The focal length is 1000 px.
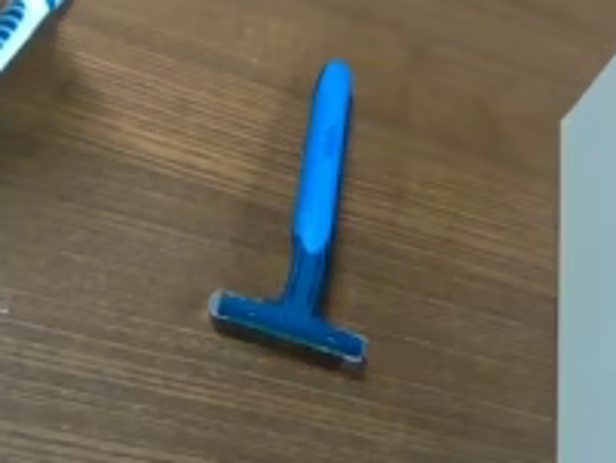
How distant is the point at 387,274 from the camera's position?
0.304 meters

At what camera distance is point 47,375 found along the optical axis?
246 millimetres

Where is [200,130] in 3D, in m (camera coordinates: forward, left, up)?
(0.312, 0.033, 0.032)

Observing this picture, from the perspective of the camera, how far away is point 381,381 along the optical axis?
0.280 metres

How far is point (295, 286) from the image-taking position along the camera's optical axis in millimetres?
280

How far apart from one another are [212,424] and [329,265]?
0.065 m

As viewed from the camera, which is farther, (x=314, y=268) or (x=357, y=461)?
(x=314, y=268)

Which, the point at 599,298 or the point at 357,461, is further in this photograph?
the point at 599,298

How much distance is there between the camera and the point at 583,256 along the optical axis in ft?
1.047

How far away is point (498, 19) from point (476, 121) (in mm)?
68

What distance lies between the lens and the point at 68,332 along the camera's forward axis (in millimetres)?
255

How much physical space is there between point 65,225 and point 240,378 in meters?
0.063

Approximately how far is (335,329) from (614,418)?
77mm

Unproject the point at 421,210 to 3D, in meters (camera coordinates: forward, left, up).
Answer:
(0.325, -0.037, 0.007)

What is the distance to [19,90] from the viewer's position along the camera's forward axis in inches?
11.60

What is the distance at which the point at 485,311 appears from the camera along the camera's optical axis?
31.0 centimetres

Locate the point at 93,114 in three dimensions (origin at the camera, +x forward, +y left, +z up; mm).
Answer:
(299, 64, 35)

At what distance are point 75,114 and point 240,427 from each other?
0.106 m

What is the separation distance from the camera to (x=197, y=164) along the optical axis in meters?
0.303

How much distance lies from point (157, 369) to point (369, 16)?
17.7 cm

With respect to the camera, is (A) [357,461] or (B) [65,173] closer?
(A) [357,461]
